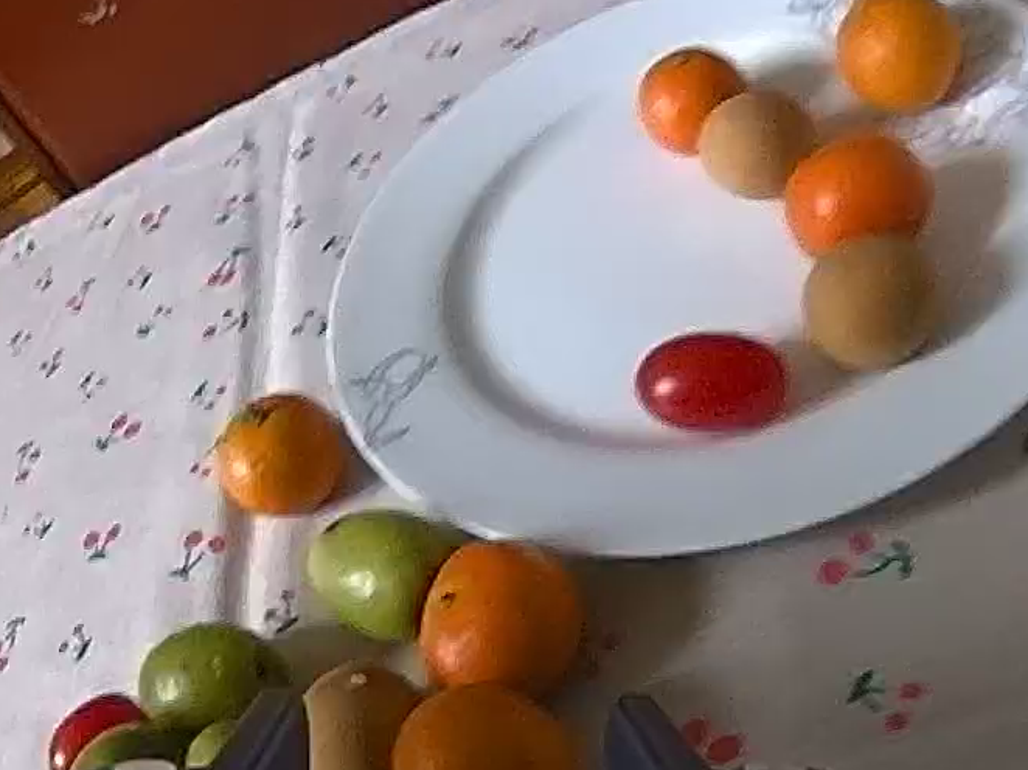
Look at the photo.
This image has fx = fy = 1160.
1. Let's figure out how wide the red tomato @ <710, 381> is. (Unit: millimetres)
It's about 20 millimetres across.
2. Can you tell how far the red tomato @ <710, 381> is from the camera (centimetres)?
About 22.7 centimetres from the camera.
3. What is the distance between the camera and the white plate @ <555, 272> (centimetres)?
29.4 centimetres.
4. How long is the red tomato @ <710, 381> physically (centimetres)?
Looks like 3.2 centimetres.
